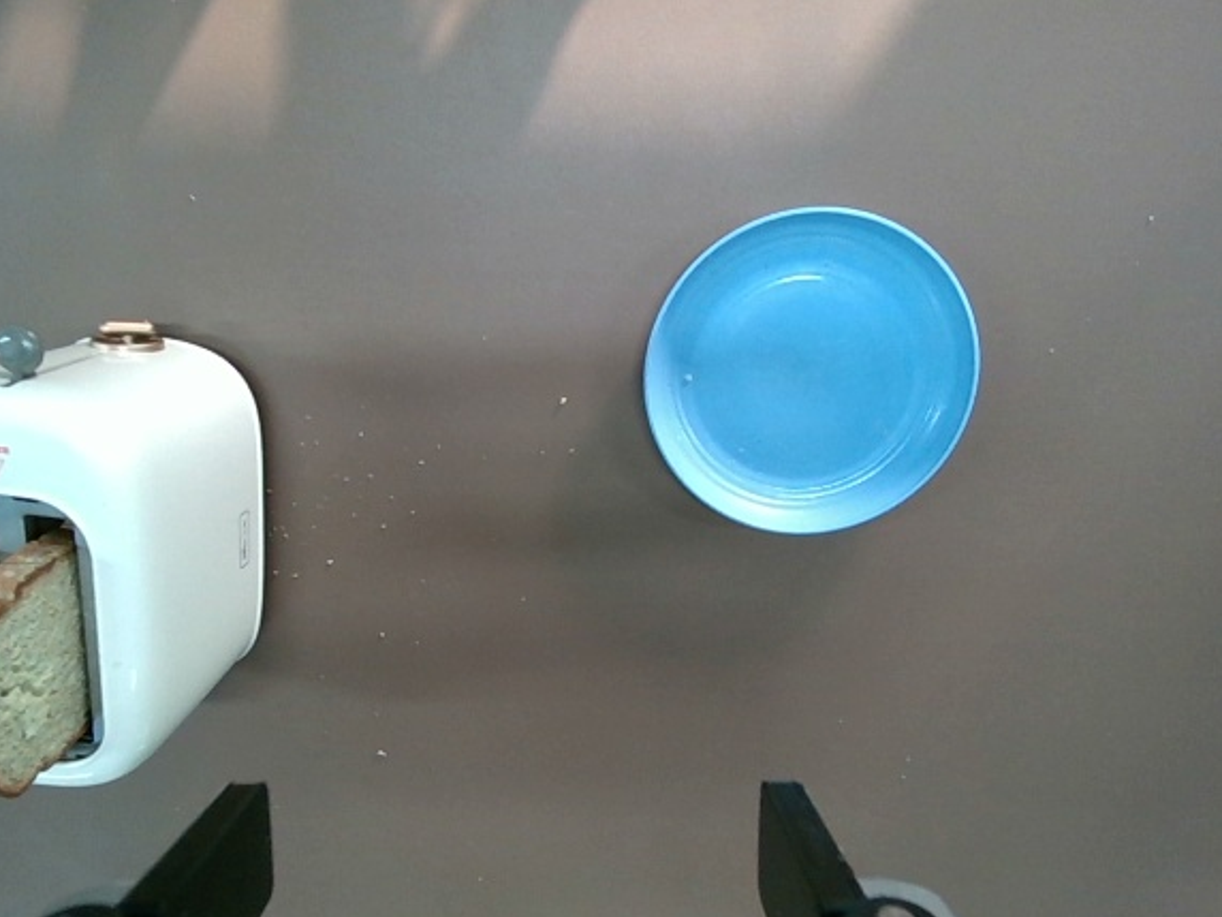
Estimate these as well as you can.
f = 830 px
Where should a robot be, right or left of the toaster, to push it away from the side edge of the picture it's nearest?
left
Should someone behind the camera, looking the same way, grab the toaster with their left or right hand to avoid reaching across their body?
left
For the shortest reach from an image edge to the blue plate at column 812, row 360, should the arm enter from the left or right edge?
right
